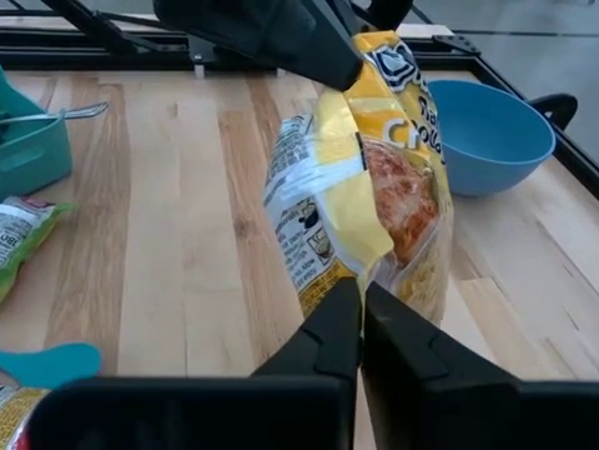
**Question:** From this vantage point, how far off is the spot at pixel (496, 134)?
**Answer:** 44.2 cm

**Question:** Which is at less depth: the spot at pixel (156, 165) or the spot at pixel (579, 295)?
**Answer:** the spot at pixel (579, 295)

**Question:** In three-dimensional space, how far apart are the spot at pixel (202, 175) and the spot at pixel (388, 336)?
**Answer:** 35.9 cm

